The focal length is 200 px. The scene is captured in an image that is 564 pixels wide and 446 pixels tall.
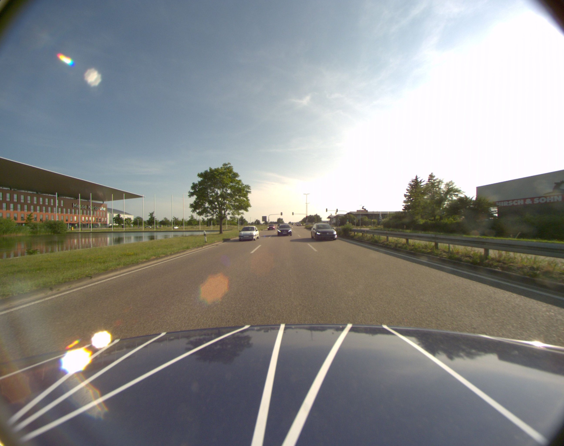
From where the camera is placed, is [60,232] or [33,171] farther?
[33,171]

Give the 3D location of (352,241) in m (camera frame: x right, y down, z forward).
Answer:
(5.72, 1.31, 16.31)

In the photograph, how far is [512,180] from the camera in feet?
111

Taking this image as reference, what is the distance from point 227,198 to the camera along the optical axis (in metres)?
34.1

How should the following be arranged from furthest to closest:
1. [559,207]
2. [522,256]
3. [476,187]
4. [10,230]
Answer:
[10,230] → [476,187] → [559,207] → [522,256]

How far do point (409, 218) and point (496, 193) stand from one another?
63.5 ft

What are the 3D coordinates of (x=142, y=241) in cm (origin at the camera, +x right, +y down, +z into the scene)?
(-1528, 179, 2154)

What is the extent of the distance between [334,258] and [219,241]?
12.1 metres

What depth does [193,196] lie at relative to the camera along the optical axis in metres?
36.1

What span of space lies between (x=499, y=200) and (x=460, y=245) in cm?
4418

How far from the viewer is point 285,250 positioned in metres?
12.2

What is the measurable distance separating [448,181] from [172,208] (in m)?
75.4

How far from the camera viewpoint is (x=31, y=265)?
9766 mm

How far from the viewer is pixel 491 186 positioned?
37.3 meters

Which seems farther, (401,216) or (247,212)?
(401,216)

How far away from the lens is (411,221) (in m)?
47.6

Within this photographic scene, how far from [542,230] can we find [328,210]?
45.1 metres

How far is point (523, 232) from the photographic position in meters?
24.2

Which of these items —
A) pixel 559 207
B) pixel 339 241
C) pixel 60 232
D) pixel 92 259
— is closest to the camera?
pixel 92 259

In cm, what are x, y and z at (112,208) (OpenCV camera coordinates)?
(-5507, -548, 6397)

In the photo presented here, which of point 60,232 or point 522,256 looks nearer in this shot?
point 522,256

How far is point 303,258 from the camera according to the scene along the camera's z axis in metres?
9.36

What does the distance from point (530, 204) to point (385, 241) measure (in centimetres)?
3800
